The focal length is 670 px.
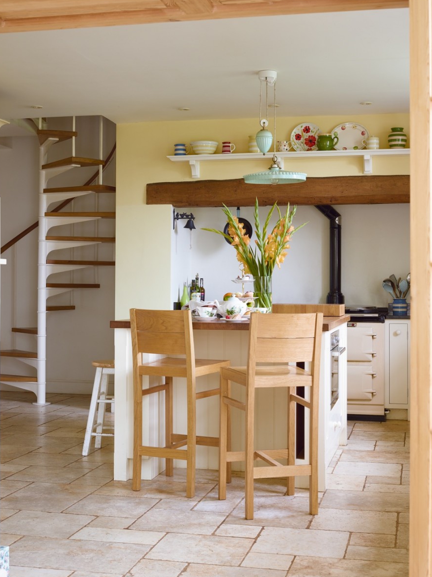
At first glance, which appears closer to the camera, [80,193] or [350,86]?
[350,86]

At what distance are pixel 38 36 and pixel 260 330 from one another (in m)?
2.25

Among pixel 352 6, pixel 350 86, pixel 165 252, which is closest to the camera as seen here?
pixel 352 6

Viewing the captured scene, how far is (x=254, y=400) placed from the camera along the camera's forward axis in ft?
12.8

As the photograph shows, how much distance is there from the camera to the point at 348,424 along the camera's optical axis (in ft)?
18.9

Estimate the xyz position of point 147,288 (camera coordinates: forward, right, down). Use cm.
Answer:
(622, -63, 0)

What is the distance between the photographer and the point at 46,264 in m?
6.72

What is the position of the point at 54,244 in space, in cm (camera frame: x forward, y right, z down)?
(677, -162, -44)

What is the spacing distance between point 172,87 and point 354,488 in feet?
10.3

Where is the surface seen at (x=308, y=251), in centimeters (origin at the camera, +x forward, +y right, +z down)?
(667, 92, -37)

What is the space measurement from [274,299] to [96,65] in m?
3.09

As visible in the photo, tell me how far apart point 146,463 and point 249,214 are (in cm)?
343

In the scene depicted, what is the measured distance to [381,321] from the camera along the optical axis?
19.4 ft

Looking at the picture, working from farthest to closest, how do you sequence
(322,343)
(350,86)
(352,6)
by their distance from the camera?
(350,86), (322,343), (352,6)

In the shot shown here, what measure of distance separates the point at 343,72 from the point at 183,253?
2.56 metres

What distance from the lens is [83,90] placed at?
5.20m

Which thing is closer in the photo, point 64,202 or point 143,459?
point 143,459

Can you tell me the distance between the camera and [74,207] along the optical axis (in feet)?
23.8

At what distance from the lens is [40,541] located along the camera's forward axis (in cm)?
300

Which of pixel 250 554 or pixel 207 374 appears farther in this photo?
pixel 207 374

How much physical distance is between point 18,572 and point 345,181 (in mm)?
4260

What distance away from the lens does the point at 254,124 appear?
19.8 feet

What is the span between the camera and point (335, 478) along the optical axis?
4038 mm
